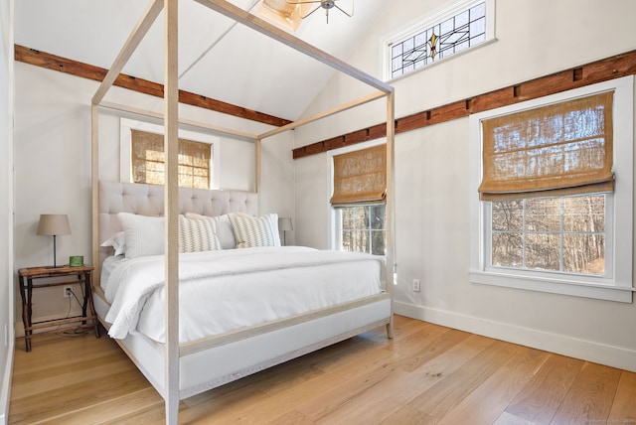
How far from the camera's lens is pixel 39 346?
262cm

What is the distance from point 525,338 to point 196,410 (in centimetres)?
249

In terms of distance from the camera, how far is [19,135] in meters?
2.83

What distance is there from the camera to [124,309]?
174cm

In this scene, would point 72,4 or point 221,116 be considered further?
point 221,116

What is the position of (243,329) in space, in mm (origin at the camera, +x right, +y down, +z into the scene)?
(-415, 655, 1863)

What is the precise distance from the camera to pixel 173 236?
1.57 meters

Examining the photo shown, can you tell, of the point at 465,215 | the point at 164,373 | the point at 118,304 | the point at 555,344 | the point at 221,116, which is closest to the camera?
the point at 164,373

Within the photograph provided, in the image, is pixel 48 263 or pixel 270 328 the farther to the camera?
pixel 48 263

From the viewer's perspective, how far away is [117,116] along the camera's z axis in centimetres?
337

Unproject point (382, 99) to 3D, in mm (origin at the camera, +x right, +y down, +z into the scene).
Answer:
(728, -1282, 3775)

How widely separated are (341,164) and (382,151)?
0.64 metres

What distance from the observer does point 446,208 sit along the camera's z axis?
3207mm

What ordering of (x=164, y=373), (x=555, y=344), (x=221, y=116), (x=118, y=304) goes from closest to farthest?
(x=164, y=373), (x=118, y=304), (x=555, y=344), (x=221, y=116)

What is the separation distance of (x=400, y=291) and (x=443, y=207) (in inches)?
40.4

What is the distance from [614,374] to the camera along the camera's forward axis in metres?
2.17

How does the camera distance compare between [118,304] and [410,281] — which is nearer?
[118,304]

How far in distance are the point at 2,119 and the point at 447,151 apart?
3267 mm

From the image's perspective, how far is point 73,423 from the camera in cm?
164

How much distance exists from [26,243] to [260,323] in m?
2.38

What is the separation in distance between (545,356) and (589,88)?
6.53 ft

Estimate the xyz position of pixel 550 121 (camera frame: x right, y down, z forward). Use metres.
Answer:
(1.81, -0.71, 2.59)

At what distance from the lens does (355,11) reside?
12.1 ft
